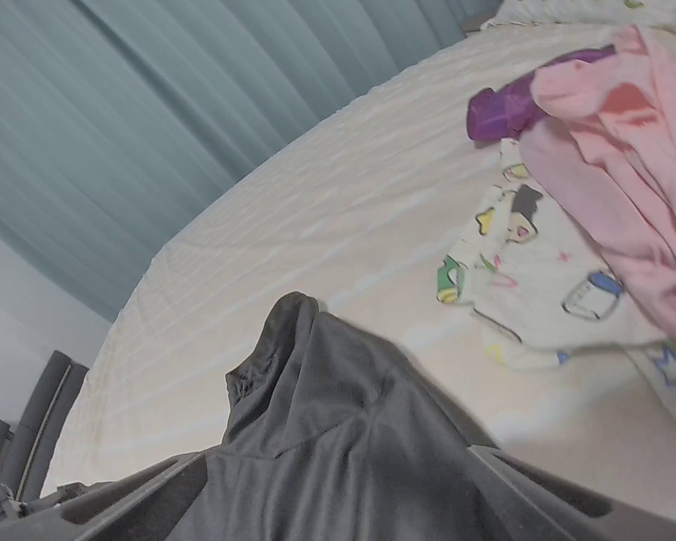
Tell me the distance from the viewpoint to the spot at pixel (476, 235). 18.7 centimeters.
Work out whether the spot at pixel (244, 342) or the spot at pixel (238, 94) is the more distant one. The spot at pixel (238, 94).
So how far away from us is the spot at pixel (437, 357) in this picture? 16.9 centimeters.
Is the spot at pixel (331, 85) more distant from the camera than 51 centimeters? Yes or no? Yes.
